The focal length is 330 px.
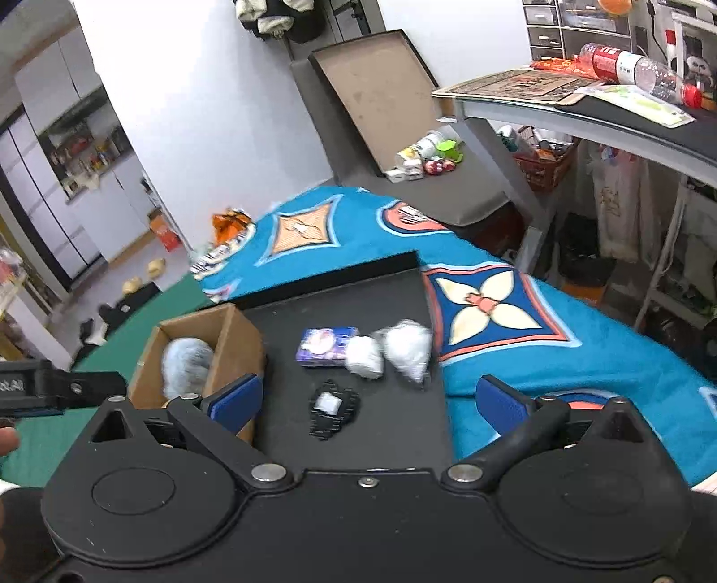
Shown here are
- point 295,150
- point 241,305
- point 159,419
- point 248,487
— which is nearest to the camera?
point 248,487

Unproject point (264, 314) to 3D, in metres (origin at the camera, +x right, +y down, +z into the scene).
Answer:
(-0.173, 0.032, 0.539)

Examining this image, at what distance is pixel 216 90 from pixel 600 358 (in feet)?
5.768

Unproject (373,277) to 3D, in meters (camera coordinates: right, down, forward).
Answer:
(0.008, -0.027, 0.512)

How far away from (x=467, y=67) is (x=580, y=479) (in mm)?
1039

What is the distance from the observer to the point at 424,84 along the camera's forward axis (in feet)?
2.962

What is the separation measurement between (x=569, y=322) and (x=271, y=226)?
66.1 centimetres

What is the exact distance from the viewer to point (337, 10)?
93.3cm

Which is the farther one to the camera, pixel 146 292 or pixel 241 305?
pixel 146 292

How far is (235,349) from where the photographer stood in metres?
0.382

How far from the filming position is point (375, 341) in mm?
402

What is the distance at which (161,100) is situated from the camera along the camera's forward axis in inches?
45.25

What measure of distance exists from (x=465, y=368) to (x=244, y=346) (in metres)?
0.272

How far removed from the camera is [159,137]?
1.238m

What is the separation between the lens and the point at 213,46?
114.4 centimetres

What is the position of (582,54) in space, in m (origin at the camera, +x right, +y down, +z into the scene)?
(0.342, -0.383, 0.346)

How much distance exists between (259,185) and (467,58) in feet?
4.119

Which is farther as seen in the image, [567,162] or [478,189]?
[478,189]

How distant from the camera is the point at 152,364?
0.402 metres

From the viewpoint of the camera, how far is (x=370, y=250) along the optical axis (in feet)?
1.896

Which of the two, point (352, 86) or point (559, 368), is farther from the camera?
point (352, 86)

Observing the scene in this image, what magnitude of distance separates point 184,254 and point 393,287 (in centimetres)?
188.9

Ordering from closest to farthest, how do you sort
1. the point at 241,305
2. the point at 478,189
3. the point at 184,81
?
the point at 241,305
the point at 478,189
the point at 184,81
